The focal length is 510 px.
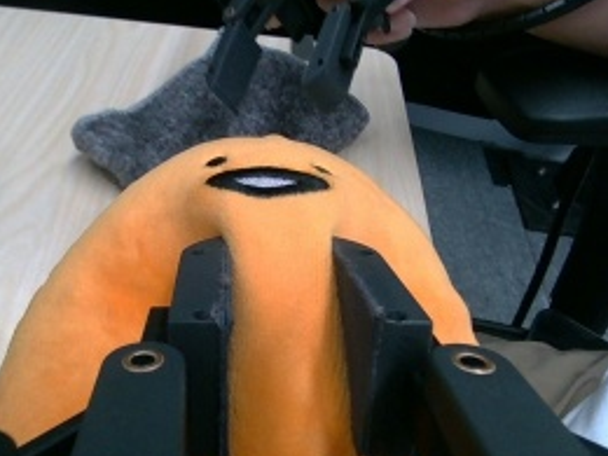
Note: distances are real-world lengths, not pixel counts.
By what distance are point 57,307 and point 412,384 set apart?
0.067 meters

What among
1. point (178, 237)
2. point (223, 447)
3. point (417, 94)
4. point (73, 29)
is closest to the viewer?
point (223, 447)

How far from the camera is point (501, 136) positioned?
156.3 cm

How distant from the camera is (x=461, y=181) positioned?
1.475m

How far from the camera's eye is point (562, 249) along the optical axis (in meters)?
1.357

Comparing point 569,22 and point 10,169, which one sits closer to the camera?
point 10,169

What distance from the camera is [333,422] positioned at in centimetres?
8.3

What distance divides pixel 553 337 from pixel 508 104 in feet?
0.885

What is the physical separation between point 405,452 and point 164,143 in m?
0.263

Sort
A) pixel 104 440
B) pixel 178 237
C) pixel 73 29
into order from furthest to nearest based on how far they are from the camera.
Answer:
pixel 73 29, pixel 178 237, pixel 104 440

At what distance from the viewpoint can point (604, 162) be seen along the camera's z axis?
1.453ft

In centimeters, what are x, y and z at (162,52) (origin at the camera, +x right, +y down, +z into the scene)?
(-12.2, -15.1, 42.8)

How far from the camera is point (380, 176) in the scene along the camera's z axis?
35.2 cm

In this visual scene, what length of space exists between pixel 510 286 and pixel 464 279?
0.107m

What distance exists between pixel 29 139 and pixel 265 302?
1.019ft

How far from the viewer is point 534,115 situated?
335 mm

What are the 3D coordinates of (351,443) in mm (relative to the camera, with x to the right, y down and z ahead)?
(8, 35, 83)

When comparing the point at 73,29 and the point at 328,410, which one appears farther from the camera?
the point at 73,29

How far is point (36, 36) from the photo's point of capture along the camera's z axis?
421mm

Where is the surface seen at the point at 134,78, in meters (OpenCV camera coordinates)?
(-0.136, -0.120, 0.395)

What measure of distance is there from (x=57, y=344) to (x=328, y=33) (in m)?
0.173

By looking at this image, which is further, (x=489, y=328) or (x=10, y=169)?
(x=489, y=328)

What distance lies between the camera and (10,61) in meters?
0.386
